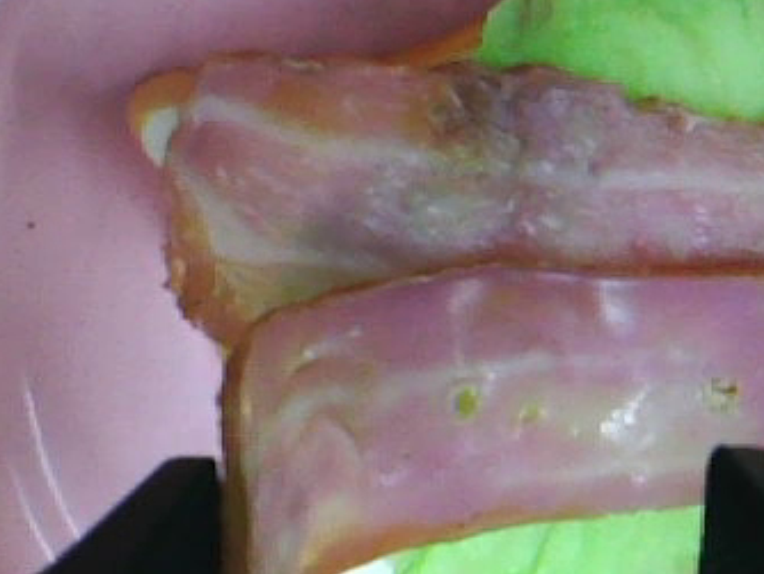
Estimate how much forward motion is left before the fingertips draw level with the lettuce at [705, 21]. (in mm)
62 millimetres.
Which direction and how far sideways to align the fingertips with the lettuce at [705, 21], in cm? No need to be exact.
Right 4 centimetres.
